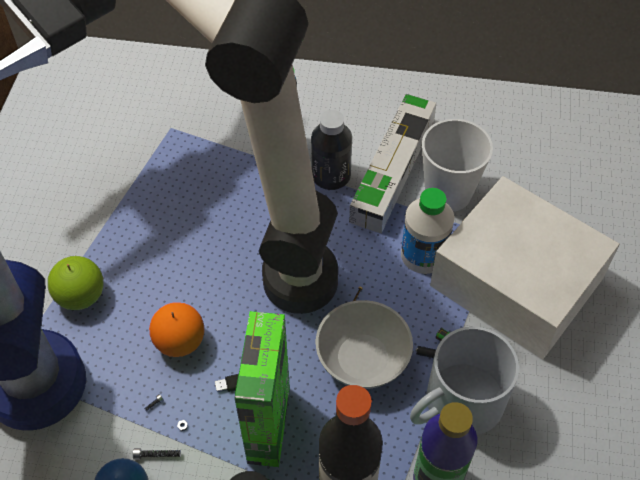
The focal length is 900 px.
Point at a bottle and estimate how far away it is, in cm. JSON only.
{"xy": [447, 445], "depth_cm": 84.9}
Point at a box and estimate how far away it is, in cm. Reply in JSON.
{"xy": [522, 265], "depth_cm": 102.8}
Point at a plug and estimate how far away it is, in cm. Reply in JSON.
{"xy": [227, 383], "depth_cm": 102.2}
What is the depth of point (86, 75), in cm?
130.7
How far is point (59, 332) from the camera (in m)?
1.07
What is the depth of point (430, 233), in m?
1.04
